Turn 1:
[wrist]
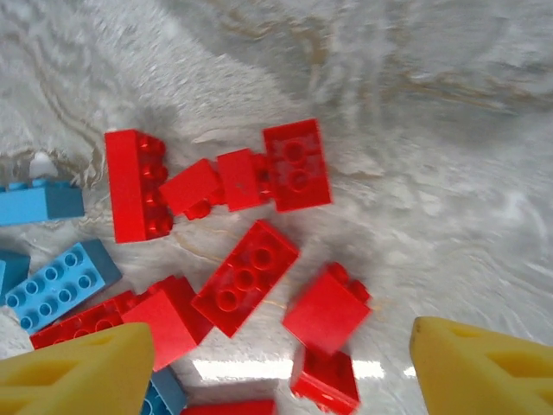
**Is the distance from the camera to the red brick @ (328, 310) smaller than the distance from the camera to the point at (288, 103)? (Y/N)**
Y

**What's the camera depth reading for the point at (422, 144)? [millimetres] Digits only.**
200

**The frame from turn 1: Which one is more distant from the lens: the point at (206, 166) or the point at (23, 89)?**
point at (23, 89)

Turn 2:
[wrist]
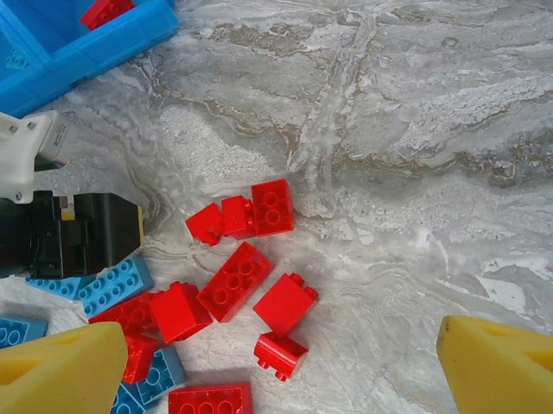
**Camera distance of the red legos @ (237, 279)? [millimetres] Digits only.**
291

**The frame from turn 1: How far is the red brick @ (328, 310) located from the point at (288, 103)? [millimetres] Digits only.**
124

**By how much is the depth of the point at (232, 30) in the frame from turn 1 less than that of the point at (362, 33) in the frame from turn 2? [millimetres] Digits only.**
136

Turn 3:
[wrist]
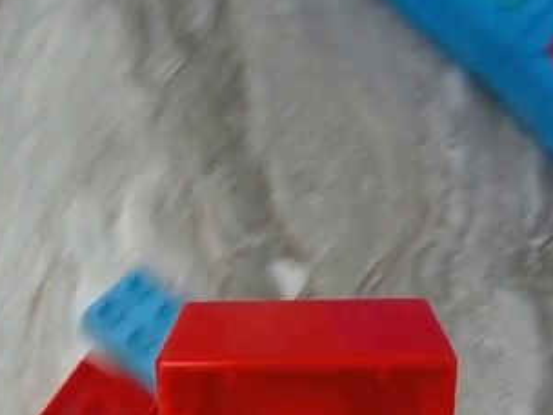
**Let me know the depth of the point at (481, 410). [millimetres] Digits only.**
331

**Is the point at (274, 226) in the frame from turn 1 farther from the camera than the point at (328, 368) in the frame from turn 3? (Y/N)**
Y

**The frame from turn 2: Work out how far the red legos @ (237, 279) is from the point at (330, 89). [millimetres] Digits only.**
206

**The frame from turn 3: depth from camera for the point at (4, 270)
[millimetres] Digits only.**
301

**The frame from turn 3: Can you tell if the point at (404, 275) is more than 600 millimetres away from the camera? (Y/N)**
N

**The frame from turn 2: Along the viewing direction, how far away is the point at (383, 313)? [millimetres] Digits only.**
269

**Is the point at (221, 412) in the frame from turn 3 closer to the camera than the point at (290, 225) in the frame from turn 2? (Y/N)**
Y

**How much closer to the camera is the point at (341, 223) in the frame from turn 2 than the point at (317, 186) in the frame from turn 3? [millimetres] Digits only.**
70

